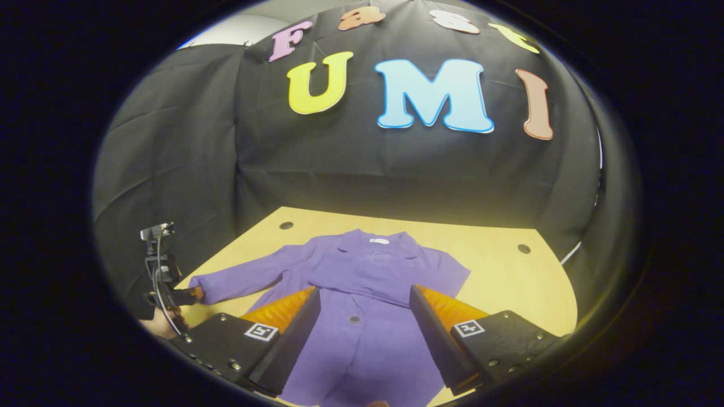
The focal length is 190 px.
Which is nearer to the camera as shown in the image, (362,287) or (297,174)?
(362,287)

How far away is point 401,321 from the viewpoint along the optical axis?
0.259 metres

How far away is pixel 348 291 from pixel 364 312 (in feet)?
0.221

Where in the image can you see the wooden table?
[509, 282]

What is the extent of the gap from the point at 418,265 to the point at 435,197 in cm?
27.6

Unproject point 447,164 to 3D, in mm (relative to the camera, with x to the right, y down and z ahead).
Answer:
(261, -152, 504)

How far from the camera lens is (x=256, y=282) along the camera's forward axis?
0.357 m

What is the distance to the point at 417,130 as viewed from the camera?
1.598 feet

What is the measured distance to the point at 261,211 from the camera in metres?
0.902

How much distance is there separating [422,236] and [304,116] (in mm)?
651

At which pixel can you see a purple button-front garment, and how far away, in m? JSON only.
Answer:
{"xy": [367, 260], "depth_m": 0.436}

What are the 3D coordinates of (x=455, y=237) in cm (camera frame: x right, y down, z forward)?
(29.0, 10.5, 51.1)

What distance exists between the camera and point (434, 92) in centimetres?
40.6

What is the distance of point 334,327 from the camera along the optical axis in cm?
24.6

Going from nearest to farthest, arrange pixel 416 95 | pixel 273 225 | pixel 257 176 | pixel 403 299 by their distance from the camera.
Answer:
pixel 403 299
pixel 416 95
pixel 273 225
pixel 257 176

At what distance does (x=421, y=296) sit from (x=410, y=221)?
1.708 feet

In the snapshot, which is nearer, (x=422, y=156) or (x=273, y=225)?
(x=422, y=156)

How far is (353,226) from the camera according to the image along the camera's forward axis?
24.43 inches

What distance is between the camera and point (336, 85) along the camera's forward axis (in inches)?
19.50
